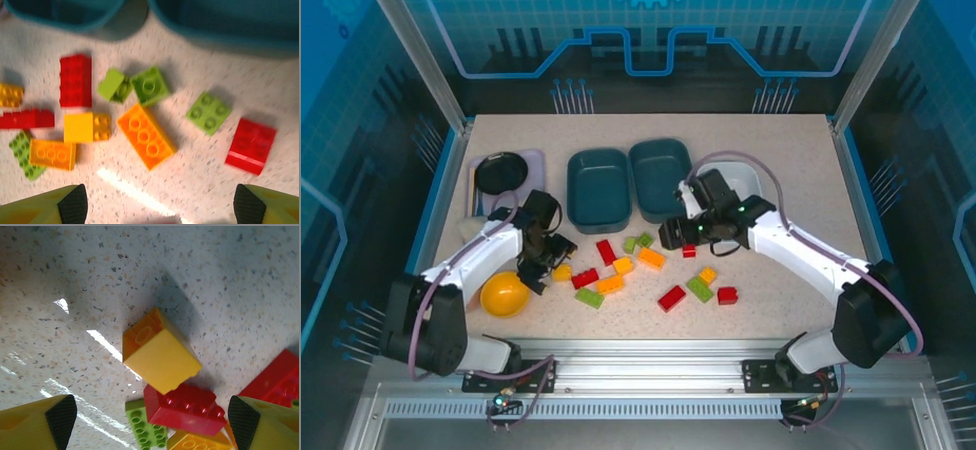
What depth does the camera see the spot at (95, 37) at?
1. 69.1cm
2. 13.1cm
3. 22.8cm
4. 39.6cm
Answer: 3
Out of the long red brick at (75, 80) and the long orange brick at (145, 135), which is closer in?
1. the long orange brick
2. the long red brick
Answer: 1
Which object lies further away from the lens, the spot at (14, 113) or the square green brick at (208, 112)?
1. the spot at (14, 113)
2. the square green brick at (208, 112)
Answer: 1
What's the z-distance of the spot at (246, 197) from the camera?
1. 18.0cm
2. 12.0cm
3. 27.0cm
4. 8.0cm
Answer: 4
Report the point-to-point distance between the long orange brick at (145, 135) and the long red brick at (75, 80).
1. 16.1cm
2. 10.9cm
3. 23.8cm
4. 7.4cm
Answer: 2
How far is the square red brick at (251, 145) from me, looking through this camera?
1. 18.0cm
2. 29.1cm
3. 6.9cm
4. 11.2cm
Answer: 1
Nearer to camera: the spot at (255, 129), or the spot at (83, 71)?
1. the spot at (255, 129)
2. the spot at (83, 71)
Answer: 1
